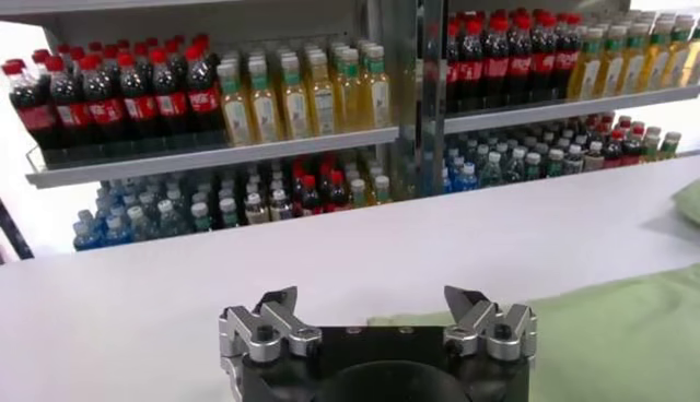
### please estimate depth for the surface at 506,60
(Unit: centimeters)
96.0 cm

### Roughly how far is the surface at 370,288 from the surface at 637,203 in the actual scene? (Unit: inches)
13.3 in

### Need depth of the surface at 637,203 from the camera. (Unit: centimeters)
41.4 cm

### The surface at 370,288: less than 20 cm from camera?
No

